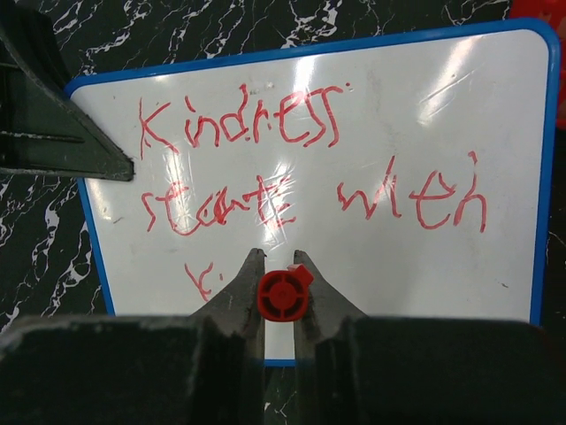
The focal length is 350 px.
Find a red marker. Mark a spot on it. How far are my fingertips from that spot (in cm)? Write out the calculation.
Where the fingertips would meet: pixel (282, 261), depth: about 14.9 cm
Red marker: pixel (283, 295), depth: about 9.3 cm
Forward = object depth - fingertip depth = 9.3 - 14.9 = -5.6 cm
Right of the fingertips: about 0.1 cm
Down from the fingertips: about 0.2 cm
Straight-line distance = sqrt(forward^2 + right^2 + down^2) = sqrt((-5.6)^2 + 0.1^2 + 0.2^2) = 5.6 cm
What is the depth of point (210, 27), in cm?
46.0
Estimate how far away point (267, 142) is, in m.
0.21
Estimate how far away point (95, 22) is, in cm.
50.7
